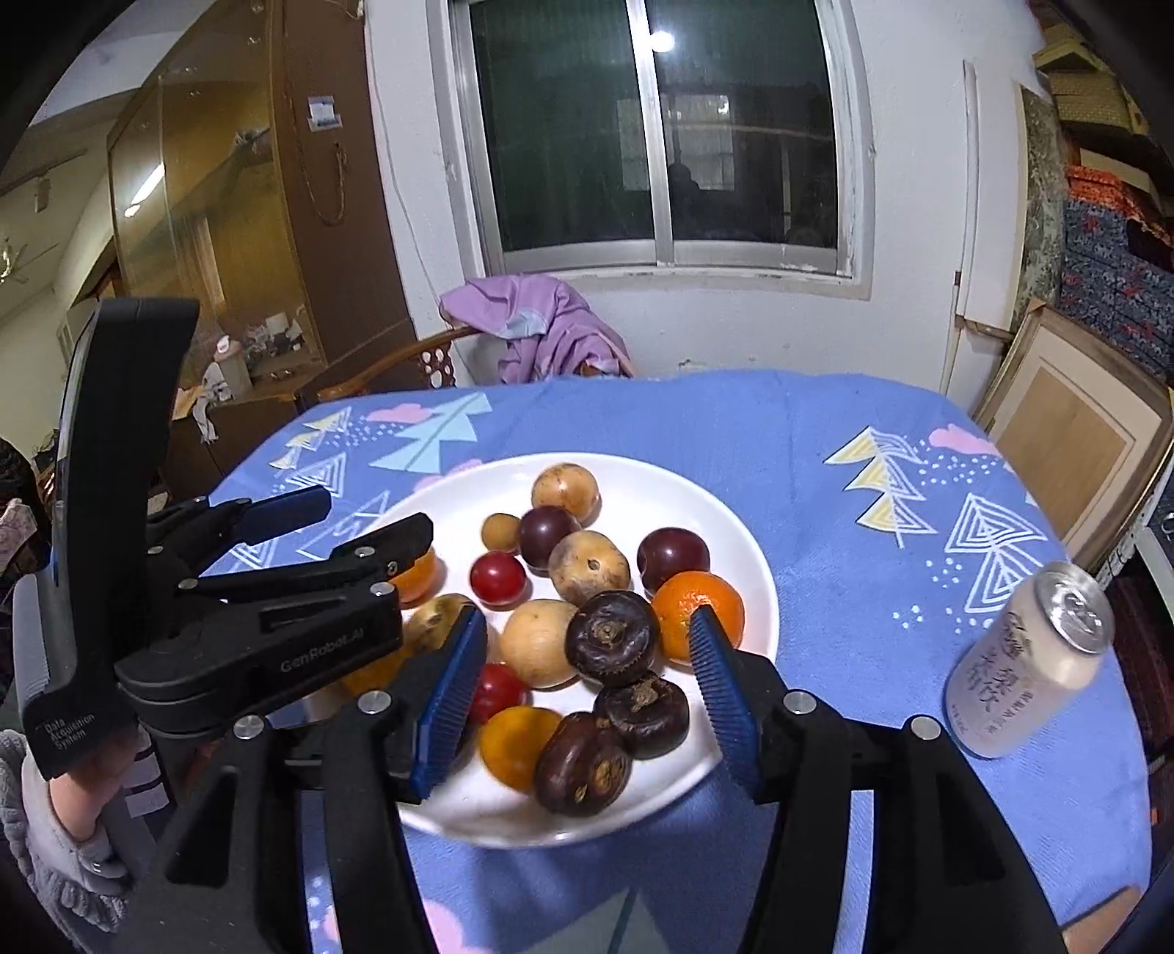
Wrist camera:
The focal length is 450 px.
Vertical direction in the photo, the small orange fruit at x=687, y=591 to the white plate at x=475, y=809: down.
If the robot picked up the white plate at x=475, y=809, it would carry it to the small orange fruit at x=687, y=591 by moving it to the right in the frame.
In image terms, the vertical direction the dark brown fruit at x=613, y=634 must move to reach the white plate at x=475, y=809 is down.
